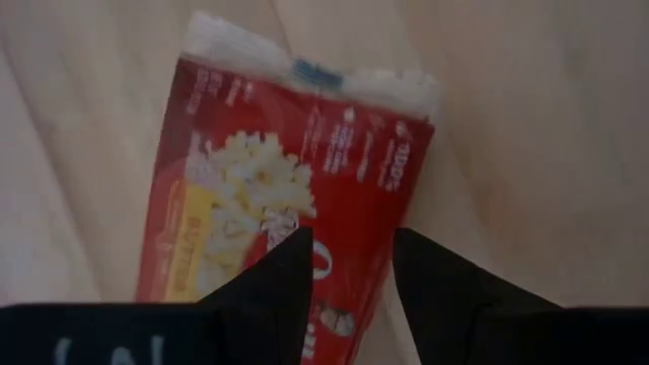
Could you work out the distance between the surface at x=519, y=129 and the surface at x=278, y=248, in centimetres? Roughly is fine.
Answer:
10 cm
Could you work out the distance between the surface at x=300, y=157 and the surface at x=326, y=83, in centimetres? Roughly is fine.
Answer:
4 cm
Could you work out the distance between the surface at x=45, y=218 and the surface at x=502, y=298, in centimetres? Roughly is fine.
Answer:
21 cm
